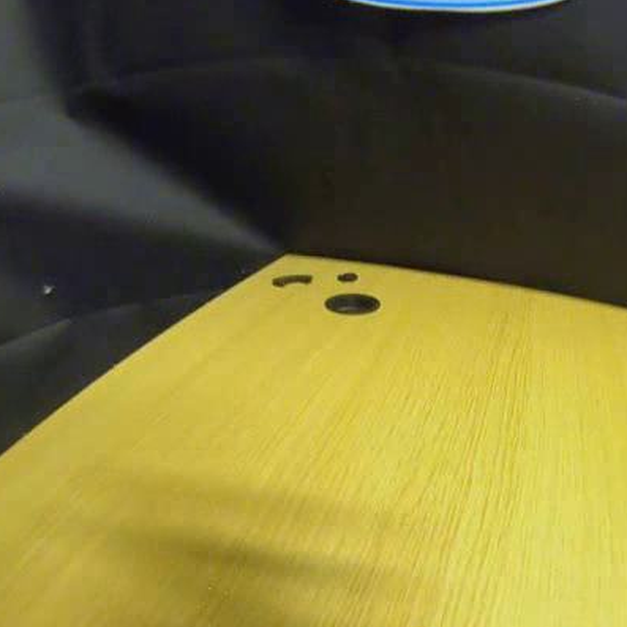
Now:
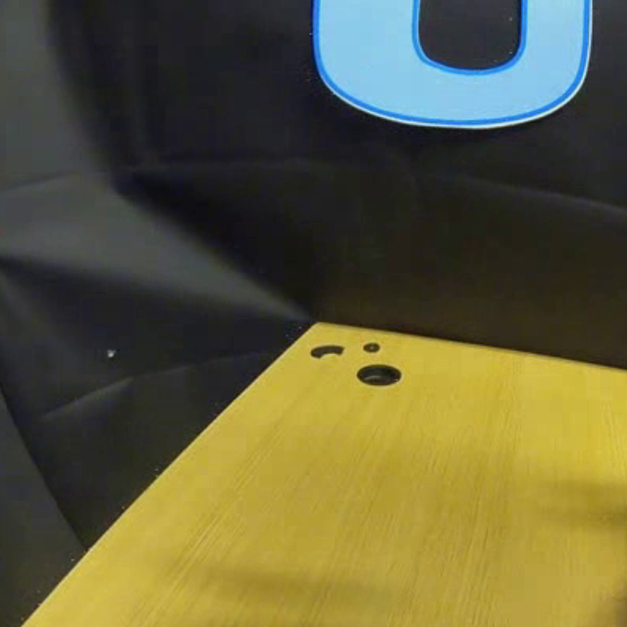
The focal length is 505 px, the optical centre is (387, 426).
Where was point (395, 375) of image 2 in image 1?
[372, 304]
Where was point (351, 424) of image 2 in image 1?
[306, 355]
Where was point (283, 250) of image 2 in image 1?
[245, 164]
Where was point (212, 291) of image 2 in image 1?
[164, 216]
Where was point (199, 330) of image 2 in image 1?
[152, 264]
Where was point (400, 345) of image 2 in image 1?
[382, 275]
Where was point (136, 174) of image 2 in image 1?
[89, 92]
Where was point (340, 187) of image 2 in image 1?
[312, 85]
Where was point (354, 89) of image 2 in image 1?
out of view
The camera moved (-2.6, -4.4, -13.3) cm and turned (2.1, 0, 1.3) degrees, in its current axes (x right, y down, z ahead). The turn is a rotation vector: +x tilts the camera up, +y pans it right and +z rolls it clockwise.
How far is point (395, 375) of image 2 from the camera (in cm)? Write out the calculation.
Same point in image 1: (372, 304)
Lens distortion: too large to triangulate
Depth ≈ 63.0 cm
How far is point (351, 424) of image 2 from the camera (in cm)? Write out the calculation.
Same point in image 1: (306, 355)
Lens distortion: too large to triangulate
Depth ≈ 53.1 cm
